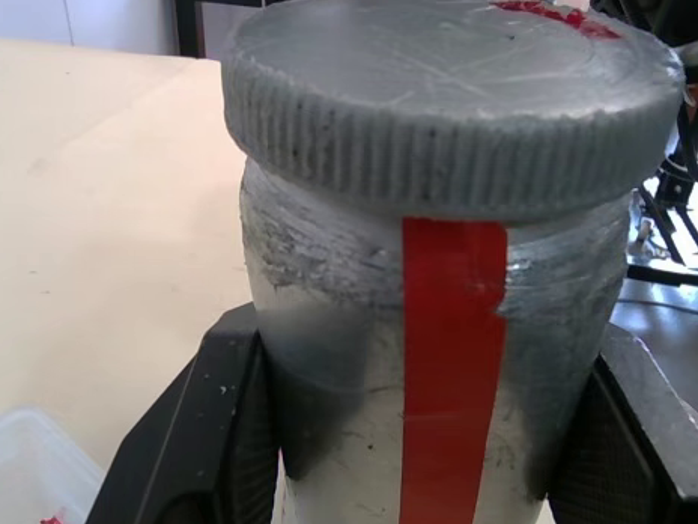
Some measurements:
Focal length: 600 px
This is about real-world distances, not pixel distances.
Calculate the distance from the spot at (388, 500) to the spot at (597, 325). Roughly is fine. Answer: 3 centimeters.
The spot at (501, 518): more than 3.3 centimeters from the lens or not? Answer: Yes.
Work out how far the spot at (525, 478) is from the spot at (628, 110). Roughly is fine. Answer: 4 centimeters.
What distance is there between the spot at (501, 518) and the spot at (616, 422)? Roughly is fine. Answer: 2 centimeters.
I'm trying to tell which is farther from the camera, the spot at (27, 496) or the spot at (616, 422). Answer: The spot at (27, 496).
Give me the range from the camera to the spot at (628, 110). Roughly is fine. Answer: 5 centimeters.
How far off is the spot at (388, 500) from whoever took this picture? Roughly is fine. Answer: 7 centimeters.
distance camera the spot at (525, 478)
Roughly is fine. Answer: 7 centimeters.
